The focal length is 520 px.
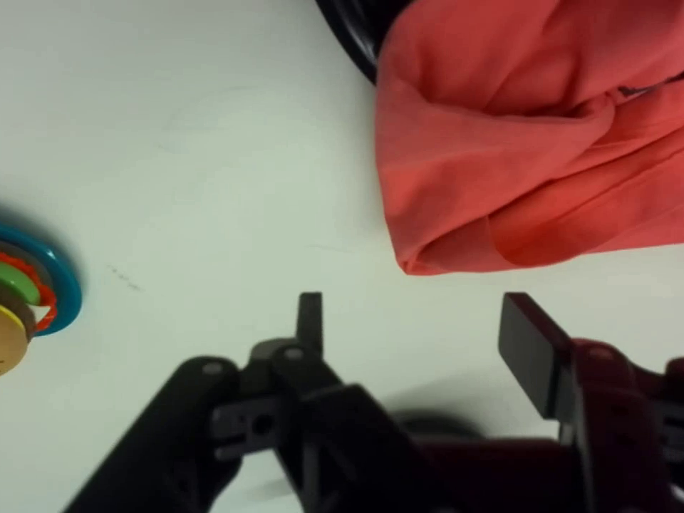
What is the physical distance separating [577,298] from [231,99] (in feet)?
0.78

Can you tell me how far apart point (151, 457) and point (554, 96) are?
0.659 feet

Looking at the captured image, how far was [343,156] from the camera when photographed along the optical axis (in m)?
0.27

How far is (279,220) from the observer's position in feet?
0.94

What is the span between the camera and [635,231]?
254mm

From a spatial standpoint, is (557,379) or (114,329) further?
(114,329)

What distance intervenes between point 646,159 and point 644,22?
0.06m

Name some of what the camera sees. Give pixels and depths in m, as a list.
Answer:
- cloth (467, 164): 0.223 m

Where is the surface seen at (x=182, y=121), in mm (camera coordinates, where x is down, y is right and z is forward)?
(-66, -78, 250)

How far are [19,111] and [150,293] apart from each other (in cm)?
12.4

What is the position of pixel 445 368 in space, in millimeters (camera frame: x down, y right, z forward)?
(78, 71, 367)

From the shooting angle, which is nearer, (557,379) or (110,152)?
(557,379)

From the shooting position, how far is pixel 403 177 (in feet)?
0.76

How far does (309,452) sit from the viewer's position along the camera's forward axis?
0.10 metres

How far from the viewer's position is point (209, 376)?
11.1 cm

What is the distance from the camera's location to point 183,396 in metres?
0.10

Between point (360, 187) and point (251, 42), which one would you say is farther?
point (360, 187)

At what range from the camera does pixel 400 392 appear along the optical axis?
1.253 feet
